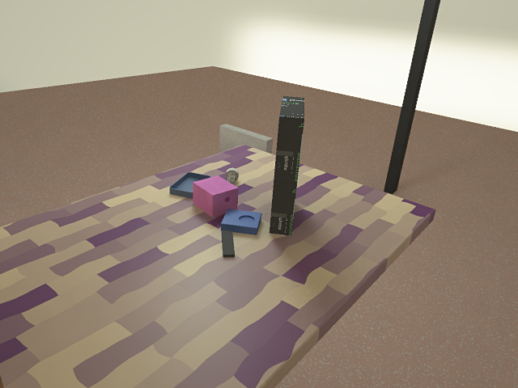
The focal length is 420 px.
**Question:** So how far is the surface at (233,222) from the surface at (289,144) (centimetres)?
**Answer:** 19.0 cm.

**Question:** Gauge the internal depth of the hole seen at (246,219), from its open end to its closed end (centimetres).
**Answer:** 0.4 cm.

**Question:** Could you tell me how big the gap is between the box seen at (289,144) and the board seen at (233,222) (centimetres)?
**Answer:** 2.0 cm.

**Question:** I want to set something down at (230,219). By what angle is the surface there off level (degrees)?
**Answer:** 0 deg.

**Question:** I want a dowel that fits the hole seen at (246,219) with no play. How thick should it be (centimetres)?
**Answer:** 3.1 cm.

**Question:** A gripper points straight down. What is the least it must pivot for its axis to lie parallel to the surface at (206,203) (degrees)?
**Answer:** 0 deg.

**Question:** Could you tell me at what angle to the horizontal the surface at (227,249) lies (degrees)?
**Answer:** 0 deg.

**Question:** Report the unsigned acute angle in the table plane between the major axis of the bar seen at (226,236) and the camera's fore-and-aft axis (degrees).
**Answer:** 8 deg.

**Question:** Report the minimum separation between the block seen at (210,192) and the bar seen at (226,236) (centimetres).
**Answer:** 6.3 cm.

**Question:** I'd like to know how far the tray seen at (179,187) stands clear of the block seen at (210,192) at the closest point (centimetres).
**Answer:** 2.0 cm.

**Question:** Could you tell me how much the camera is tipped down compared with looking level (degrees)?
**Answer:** 26 deg.

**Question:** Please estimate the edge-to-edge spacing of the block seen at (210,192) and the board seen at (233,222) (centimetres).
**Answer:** 0.9 cm.

